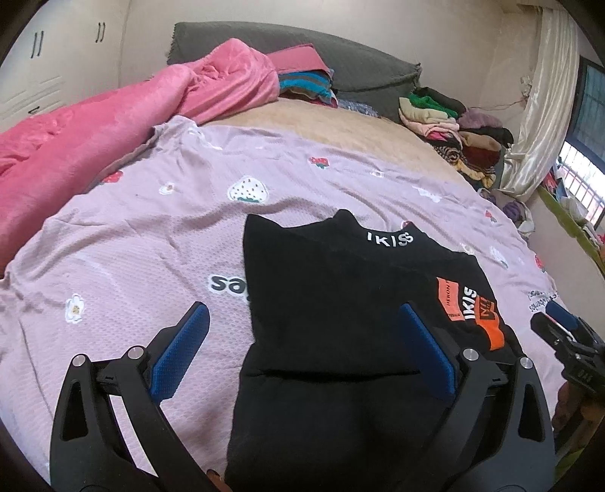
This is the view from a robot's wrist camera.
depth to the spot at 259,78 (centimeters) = 93.0
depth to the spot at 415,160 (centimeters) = 85.2
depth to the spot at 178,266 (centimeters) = 21.8
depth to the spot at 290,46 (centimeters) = 136.4
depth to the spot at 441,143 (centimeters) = 134.0
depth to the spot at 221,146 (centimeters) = 48.6
